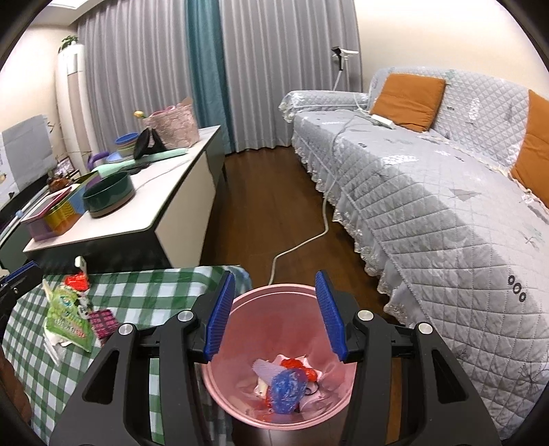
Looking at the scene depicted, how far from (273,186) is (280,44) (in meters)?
1.474

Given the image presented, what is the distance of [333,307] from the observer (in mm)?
85

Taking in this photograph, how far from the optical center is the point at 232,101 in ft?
5.678

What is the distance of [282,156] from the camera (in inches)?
73.28

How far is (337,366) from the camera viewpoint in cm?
32.6

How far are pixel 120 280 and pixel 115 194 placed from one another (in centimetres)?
18.7

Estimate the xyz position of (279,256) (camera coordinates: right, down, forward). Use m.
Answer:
(0.022, 0.124, 0.824)

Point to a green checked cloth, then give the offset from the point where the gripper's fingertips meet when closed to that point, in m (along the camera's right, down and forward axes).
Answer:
[144, 298], offset (-0.229, 0.093, 0.174)

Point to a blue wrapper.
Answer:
(287,388)

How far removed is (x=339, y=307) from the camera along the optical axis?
0.277 ft

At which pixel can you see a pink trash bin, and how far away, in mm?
(240, 347), 364 mm

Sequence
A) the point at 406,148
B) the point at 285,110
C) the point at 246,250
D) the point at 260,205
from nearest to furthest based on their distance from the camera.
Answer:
the point at 406,148 → the point at 246,250 → the point at 260,205 → the point at 285,110

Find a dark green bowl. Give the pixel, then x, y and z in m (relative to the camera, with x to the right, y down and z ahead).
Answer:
[110, 196], at (-0.359, -0.064, 0.356)

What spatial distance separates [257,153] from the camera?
2010 mm

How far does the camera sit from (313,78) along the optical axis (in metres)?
1.706

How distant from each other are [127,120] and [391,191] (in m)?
2.376

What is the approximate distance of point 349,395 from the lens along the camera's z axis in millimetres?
194

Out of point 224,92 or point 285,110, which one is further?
point 224,92

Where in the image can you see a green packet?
(67, 319)

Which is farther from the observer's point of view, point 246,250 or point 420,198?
point 246,250

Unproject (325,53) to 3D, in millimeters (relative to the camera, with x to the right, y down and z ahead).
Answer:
(509, -1706, 1535)

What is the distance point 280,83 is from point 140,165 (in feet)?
5.435

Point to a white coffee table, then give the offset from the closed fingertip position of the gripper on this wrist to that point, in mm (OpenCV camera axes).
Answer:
(137,213), offset (-271, -60, 225)
